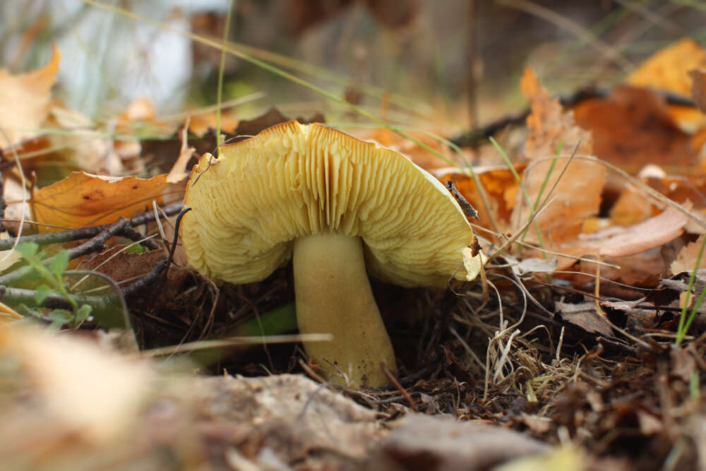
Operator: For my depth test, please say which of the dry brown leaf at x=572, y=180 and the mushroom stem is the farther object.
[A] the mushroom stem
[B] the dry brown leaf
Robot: B
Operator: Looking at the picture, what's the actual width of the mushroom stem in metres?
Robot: 0.023 m.
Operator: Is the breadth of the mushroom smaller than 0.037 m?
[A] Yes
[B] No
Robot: B
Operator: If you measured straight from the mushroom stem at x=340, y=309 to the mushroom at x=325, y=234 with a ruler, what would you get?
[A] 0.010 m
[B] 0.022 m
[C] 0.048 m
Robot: B
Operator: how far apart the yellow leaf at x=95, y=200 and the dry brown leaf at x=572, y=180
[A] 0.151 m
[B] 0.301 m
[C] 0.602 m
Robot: A
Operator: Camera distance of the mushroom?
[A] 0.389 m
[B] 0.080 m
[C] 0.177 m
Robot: C
